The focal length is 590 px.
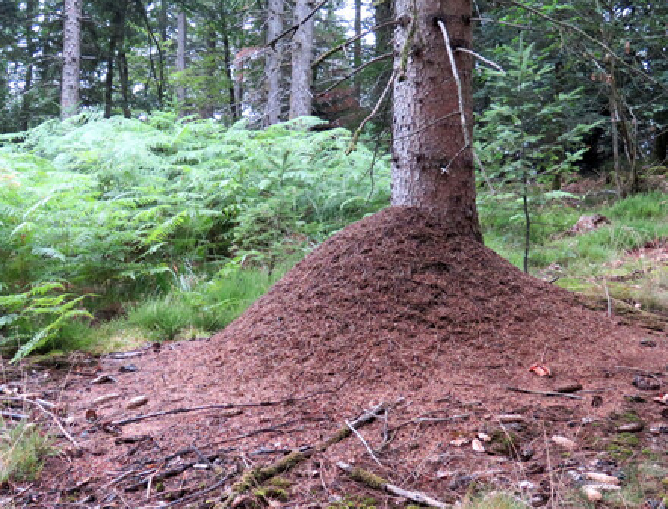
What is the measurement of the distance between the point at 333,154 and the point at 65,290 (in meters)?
4.69

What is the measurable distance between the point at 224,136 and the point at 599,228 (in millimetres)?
5734

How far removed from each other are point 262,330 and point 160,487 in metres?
1.27

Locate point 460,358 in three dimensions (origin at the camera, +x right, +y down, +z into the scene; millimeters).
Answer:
(667, 551, 3043)

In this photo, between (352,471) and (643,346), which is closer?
(352,471)

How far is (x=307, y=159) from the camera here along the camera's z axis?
8.19 meters

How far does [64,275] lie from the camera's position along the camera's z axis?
5.25 m

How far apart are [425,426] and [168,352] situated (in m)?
2.35

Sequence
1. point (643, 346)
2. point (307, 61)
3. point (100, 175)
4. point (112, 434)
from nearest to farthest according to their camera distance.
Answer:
point (112, 434)
point (643, 346)
point (100, 175)
point (307, 61)

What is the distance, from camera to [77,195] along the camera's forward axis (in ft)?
17.4

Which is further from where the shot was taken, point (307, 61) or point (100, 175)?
point (307, 61)

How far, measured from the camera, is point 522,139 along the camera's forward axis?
237 inches

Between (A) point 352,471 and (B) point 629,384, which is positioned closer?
(A) point 352,471

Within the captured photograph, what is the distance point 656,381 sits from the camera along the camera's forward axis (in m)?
2.96

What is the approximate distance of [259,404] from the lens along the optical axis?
9.46ft

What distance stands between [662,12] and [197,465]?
1376 centimetres

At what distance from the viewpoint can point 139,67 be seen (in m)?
27.8

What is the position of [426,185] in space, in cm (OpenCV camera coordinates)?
(60, -44, 376)

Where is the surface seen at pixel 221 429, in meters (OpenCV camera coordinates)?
(-0.52, 0.82, 2.71)

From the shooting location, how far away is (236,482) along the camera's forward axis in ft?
7.22

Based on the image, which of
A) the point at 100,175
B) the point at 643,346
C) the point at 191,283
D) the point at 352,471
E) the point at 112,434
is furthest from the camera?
the point at 100,175

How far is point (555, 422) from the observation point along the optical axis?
2496 mm

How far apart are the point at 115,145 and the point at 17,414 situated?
484 centimetres
